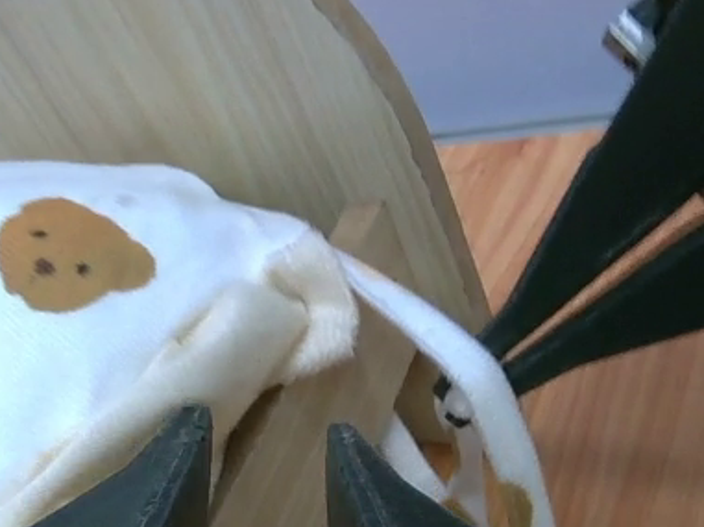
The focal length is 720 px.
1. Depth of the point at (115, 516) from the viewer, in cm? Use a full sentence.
Seen from the camera, the point at (115, 516) lies at a depth of 8.3 cm.
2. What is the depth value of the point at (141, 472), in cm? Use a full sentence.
The point at (141, 472) has a depth from the camera of 10.0 cm.
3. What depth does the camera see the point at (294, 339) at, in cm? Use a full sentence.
Measured from the camera, the point at (294, 339) is 16.9 cm away.
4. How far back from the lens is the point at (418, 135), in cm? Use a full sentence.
From the look of it, the point at (418, 135) is 21.0 cm from the camera.
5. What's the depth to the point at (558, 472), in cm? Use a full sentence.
The camera sees the point at (558, 472) at a depth of 26.9 cm.
